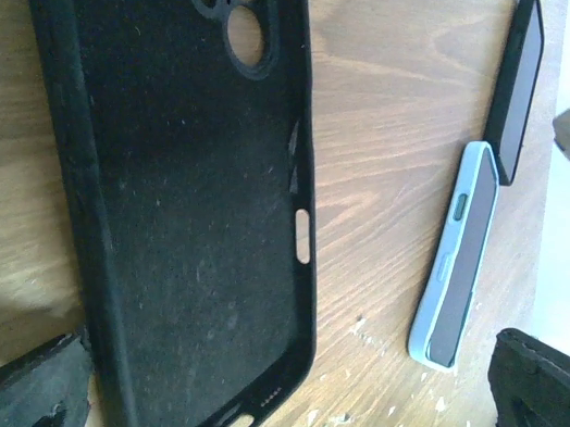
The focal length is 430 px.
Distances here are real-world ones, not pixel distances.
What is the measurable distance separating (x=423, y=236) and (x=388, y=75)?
0.104m

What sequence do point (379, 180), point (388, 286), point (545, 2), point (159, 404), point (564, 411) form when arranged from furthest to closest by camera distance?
point (545, 2) → point (388, 286) → point (379, 180) → point (159, 404) → point (564, 411)

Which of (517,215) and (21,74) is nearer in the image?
(21,74)

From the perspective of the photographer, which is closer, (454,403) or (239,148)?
(239,148)

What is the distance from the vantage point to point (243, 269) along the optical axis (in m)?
0.130

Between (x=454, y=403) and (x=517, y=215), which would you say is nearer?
(x=454, y=403)

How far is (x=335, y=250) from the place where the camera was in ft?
0.586

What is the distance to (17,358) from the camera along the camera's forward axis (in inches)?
3.15

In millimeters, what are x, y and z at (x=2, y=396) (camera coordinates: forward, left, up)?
(68, 45, -29)

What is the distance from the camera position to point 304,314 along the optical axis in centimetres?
15.7

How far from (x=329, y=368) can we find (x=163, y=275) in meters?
0.109

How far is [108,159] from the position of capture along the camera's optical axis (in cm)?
9.1

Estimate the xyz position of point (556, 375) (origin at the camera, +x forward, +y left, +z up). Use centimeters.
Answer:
(7.1, -4.5, -2.7)

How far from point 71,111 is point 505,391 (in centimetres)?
10.3

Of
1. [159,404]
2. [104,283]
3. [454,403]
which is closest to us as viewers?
[104,283]

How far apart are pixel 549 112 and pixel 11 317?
620 millimetres

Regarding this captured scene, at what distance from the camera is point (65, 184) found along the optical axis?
87 mm

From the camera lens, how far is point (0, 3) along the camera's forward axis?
0.076m

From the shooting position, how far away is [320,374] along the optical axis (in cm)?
18.4

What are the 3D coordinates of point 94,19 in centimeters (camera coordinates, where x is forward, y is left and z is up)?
(8.4, 3.8, 3.9)

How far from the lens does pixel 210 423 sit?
0.129 metres

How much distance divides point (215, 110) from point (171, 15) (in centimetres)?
2.5
